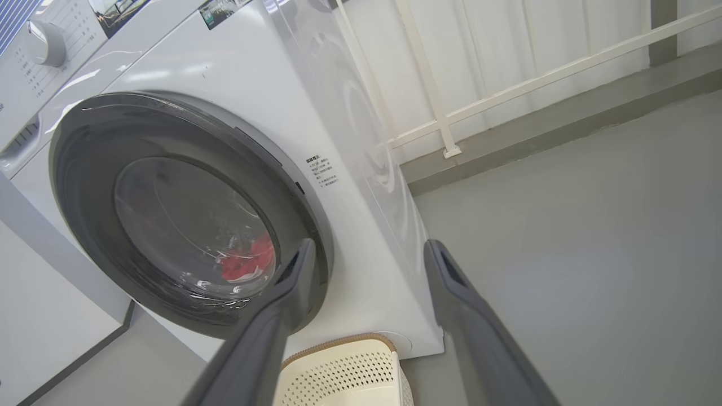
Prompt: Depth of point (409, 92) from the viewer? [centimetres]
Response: 107cm

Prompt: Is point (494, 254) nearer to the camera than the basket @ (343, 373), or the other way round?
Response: the basket @ (343, 373)

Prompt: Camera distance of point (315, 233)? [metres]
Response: 0.37m

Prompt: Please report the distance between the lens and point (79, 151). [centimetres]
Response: 37cm

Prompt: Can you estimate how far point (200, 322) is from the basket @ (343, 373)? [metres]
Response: 0.30m

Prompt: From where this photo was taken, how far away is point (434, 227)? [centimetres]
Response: 91cm

